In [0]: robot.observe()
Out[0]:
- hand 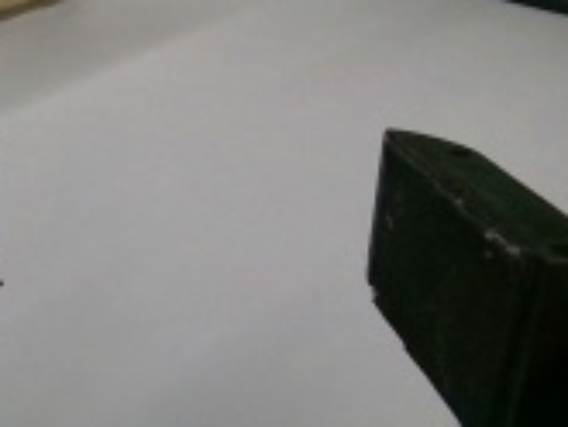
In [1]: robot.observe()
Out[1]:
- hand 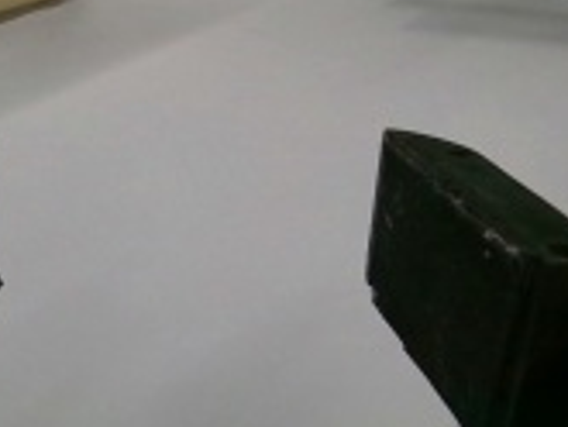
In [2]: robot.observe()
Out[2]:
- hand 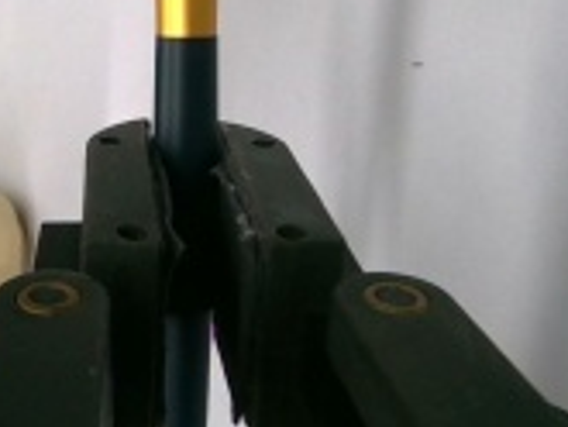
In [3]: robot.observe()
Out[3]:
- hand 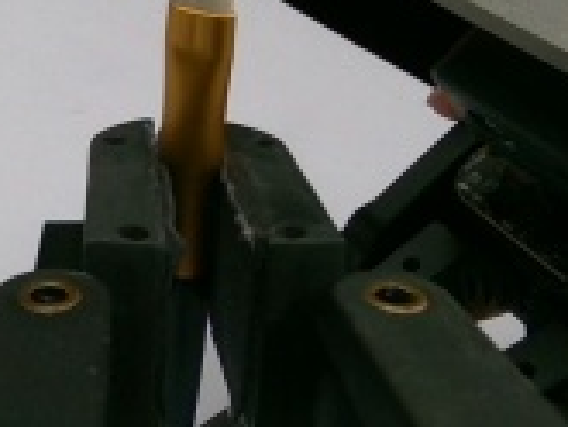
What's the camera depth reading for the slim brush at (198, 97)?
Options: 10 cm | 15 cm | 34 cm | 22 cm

10 cm

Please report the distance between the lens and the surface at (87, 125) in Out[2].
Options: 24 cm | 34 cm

24 cm

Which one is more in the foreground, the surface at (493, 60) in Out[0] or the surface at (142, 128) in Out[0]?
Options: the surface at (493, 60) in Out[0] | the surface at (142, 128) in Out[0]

the surface at (142, 128) in Out[0]

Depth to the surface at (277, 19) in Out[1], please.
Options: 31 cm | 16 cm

31 cm

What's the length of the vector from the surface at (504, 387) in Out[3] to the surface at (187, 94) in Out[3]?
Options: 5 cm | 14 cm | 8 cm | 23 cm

5 cm

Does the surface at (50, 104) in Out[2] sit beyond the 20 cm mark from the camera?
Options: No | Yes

Yes

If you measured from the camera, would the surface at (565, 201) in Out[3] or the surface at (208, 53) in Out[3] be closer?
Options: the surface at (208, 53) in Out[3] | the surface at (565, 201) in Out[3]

the surface at (208, 53) in Out[3]

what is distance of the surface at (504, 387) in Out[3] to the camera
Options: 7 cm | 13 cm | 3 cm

7 cm

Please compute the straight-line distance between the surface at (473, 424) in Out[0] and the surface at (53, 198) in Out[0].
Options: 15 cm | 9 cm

15 cm

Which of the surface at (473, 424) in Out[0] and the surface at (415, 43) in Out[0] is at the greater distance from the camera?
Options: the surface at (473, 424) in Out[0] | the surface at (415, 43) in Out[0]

the surface at (415, 43) in Out[0]

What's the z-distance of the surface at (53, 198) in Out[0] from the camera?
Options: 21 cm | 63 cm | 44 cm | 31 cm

21 cm

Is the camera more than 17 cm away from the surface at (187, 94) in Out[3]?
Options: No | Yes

No

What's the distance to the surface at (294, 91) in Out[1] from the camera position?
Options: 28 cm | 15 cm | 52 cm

28 cm

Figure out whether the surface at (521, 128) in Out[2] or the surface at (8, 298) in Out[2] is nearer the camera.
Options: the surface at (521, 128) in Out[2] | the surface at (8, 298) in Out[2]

the surface at (8, 298) in Out[2]

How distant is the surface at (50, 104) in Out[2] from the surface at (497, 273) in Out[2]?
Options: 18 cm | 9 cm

18 cm

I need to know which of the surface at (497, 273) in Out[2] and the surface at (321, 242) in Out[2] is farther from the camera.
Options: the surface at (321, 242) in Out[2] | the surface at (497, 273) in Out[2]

the surface at (497, 273) in Out[2]

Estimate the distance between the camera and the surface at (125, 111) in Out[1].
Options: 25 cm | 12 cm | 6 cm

25 cm

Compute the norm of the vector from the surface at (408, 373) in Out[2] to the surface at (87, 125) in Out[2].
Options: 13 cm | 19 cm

19 cm

